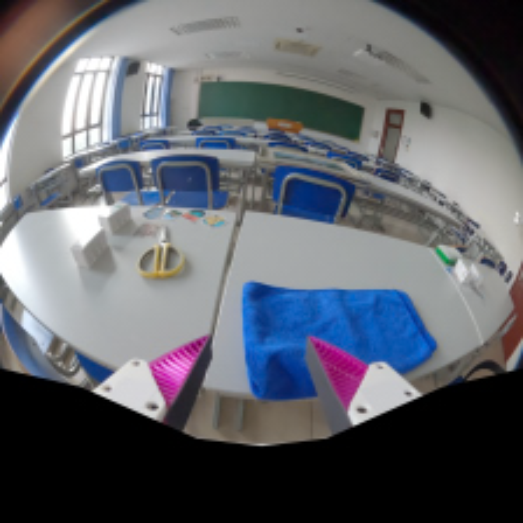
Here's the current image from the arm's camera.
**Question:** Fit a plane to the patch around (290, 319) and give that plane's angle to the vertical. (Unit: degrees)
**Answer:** about 87 deg

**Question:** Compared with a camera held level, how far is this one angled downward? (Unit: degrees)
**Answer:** about 40 deg

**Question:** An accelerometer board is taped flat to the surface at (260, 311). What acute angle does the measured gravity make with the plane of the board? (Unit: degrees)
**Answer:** about 61 deg

